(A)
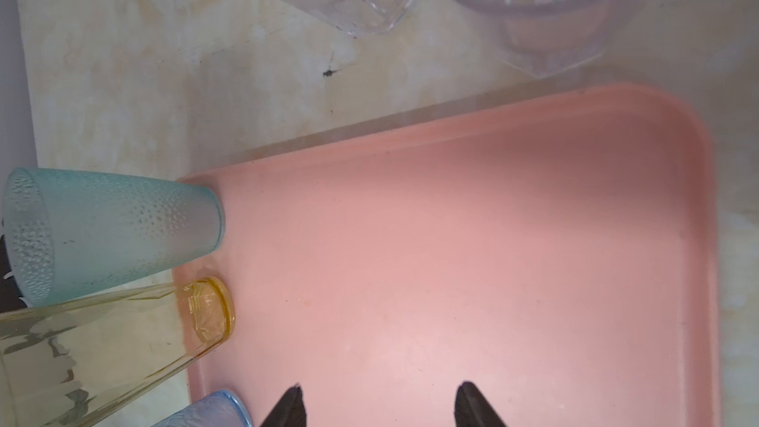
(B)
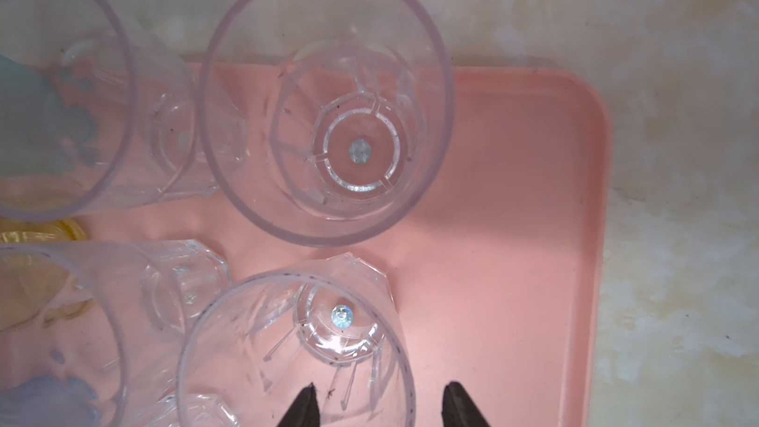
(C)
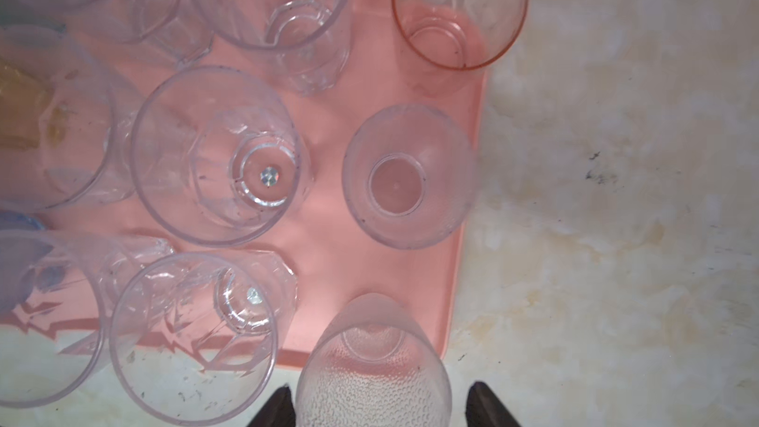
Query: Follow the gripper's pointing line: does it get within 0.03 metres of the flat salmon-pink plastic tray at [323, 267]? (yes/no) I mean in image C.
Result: No
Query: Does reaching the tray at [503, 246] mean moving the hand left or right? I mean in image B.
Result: Right
